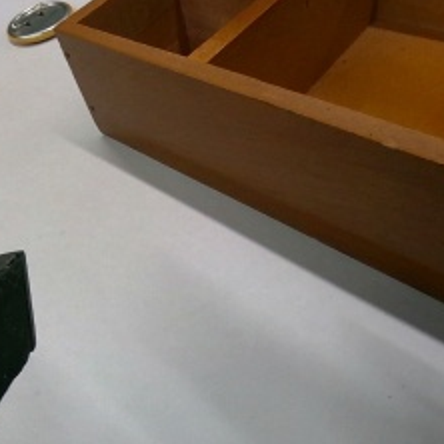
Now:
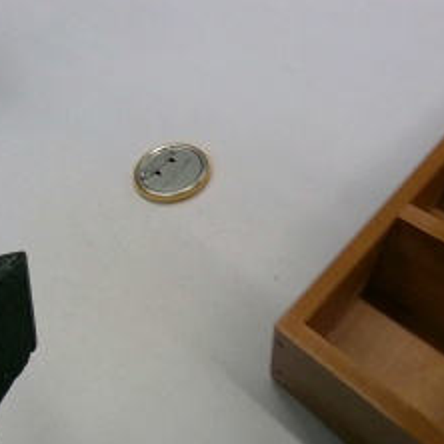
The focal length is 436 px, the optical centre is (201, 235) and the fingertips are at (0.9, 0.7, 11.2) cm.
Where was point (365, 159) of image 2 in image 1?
out of view
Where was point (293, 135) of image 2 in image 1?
out of view
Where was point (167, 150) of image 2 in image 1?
[38, 7]
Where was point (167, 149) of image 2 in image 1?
[38, 6]
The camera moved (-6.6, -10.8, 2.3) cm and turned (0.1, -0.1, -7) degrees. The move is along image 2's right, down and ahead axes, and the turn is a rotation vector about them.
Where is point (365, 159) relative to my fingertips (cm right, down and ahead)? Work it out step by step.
In image 1: out of view, so can't triangulate
Depth ≈ 23.7 cm
Right of the camera = (x - centre x) × depth / focal length = (365 - 201) × 23.7 / 436 = 8.9 cm
Down from the camera = (y - centre y) × depth / focal length = (159 - 235) × 23.7 / 436 = -4.1 cm
From the fingertips = (right, down, depth) - fingertips = (8.9, -4.1, 23.7) - (0.9, 0.7, 11.2) = (8.0, -4.8, 12.5) cm
Between the fingers? no
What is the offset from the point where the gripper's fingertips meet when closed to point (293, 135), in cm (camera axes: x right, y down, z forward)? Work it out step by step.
In image 1: out of view, so can't triangulate
Depth ≈ 25.6 cm
Right of the camera = (x - centre x) × depth / focal length = (293 - 201) × 25.6 / 436 = 5.4 cm
Down from the camera = (y - centre y) × depth / focal length = (135 - 235) × 25.6 / 436 = -5.9 cm
From the fingertips = (right, down, depth) - fingertips = (5.4, -5.9, 25.6) - (0.9, 0.7, 11.2) = (4.5, -6.6, 14.4) cm
Between the fingers? no
